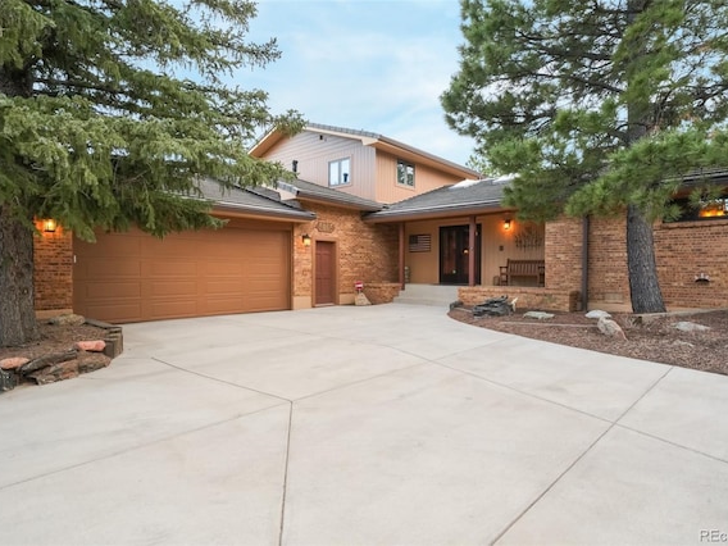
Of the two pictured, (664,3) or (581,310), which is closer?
(664,3)

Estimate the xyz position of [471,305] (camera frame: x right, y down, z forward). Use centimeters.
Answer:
(289, 88, 1098)

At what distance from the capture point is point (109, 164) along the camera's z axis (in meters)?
4.11

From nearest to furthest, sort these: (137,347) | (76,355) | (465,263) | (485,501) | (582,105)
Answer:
(485,501), (76,355), (137,347), (582,105), (465,263)

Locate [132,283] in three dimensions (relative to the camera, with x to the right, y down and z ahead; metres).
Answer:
(-5.07, 0.24, 9.11)

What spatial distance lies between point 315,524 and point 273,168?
13.9 feet

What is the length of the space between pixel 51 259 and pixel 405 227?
10.5 meters

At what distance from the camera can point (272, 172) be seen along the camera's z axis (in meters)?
5.28

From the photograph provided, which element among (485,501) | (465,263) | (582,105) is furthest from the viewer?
(465,263)

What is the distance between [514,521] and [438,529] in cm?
40

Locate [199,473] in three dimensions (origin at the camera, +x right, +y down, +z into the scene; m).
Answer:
(-1.02, 1.24, 2.56)

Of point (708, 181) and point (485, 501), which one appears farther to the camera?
point (708, 181)

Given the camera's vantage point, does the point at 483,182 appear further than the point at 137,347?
Yes

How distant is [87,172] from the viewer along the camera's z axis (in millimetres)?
3725

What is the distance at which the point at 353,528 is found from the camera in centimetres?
202

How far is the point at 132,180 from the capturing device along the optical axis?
4926 mm

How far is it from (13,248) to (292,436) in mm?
4968

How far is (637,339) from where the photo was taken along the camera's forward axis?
244 inches

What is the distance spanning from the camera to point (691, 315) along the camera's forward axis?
7411mm

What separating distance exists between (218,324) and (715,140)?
8.71 m

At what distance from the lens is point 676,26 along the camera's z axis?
543cm

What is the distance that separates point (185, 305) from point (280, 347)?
4.72m

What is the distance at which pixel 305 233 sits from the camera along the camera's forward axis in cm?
1193
